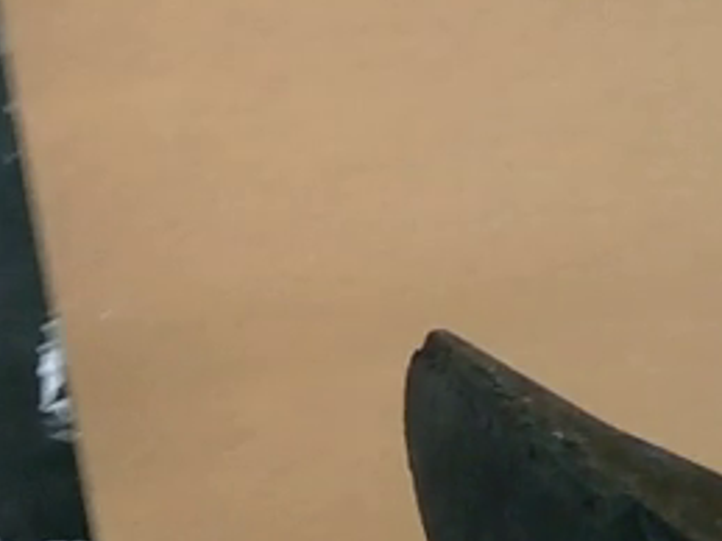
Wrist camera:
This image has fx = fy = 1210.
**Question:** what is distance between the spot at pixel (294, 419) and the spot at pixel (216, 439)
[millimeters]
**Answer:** As the crow flies, the spot at pixel (294, 419) to the spot at pixel (216, 439) is 22 millimeters.

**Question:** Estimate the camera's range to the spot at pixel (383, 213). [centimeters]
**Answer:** Measured from the camera, the spot at pixel (383, 213) is 32 centimeters away.

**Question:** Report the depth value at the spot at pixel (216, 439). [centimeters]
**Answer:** The spot at pixel (216, 439) lies at roughly 33 centimeters from the camera.

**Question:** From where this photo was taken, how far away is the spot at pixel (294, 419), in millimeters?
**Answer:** The spot at pixel (294, 419) sits 329 millimeters from the camera.

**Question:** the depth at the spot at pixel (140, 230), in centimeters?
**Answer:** The spot at pixel (140, 230) is at a depth of 30 centimeters.

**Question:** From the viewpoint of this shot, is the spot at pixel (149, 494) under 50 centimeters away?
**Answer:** Yep.

